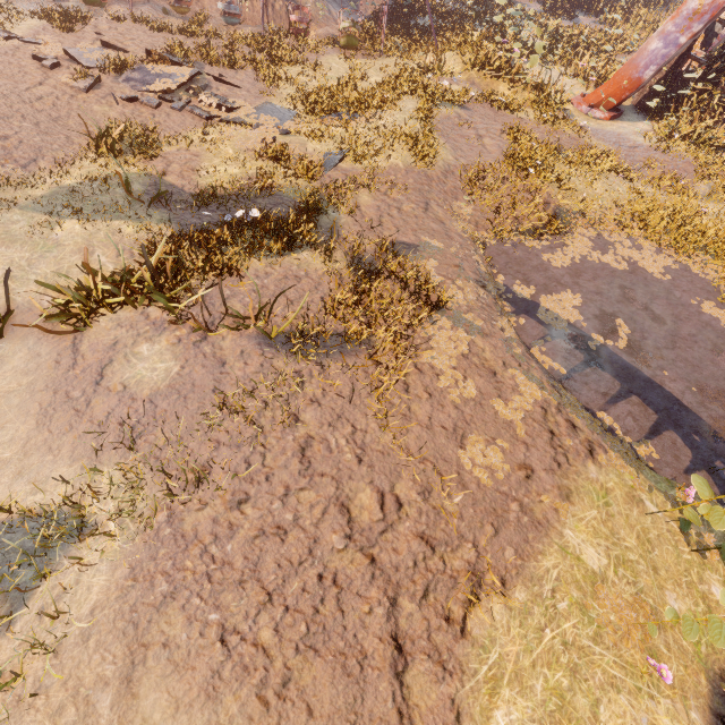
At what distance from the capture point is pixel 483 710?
13.3 feet

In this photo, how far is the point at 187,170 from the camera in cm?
954

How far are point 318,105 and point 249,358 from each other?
11629 mm

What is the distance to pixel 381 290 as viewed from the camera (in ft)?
25.9

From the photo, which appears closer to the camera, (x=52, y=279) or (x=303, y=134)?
(x=52, y=279)

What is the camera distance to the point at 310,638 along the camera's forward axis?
13.8 feet

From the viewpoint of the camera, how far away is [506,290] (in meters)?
9.34

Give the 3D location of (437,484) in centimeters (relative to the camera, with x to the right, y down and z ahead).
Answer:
(115, 185, 552)

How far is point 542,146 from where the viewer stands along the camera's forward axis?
42.9 ft

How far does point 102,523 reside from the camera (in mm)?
4613

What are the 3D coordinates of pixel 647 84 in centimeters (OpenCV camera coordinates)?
(1413, -1380, 1798)

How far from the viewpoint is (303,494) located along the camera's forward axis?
5141 mm

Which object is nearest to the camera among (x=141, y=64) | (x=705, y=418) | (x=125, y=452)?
(x=125, y=452)

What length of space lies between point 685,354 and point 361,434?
339 inches

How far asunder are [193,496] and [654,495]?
747 cm

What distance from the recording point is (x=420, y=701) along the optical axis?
4.02 m

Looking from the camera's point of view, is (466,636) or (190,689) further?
(466,636)

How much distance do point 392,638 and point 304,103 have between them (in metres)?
15.6

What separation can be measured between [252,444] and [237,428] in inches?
20.7

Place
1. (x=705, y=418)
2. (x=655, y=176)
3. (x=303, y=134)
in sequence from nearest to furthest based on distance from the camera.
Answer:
(x=705, y=418) → (x=303, y=134) → (x=655, y=176)

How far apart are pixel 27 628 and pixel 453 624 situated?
15.8 feet

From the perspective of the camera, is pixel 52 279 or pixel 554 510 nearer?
pixel 554 510

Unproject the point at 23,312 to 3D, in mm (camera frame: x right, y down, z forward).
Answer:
(-5857, -870, 6258)
